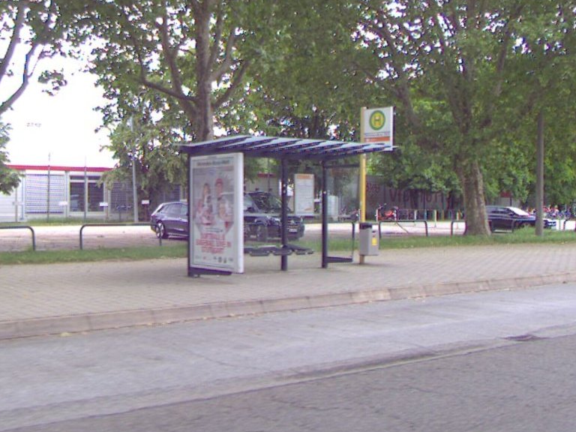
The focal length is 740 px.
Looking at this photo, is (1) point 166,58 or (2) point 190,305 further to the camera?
(1) point 166,58

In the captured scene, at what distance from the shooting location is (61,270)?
13046 mm

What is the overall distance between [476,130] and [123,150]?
21.2 m

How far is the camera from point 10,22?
16756mm

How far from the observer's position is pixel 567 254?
2070 cm

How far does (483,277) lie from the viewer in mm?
15589

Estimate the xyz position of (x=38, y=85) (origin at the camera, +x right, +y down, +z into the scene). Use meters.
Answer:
(-7.68, -3.89, 21.81)

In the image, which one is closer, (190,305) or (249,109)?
(190,305)

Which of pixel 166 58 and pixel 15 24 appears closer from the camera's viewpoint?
pixel 15 24

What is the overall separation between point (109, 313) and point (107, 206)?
128 ft

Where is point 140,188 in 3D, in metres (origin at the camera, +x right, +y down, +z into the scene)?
(-9.14, -1.60, 45.02)

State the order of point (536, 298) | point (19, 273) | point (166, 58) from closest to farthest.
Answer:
point (19, 273)
point (536, 298)
point (166, 58)

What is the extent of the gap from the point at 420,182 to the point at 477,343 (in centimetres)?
5391

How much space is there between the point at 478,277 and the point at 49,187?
34.1 meters

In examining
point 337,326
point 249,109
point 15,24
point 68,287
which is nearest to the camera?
point 337,326

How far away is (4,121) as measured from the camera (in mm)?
37569

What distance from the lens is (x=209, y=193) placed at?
43.4ft

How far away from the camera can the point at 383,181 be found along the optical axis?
64538 mm

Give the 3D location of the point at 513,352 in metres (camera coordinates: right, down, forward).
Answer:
(2.27, 1.36, 8.49)

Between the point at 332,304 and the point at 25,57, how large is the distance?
39.2 ft

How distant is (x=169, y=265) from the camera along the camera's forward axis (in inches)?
564

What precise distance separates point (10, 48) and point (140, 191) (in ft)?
93.6

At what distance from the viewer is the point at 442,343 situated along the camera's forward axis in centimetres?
908
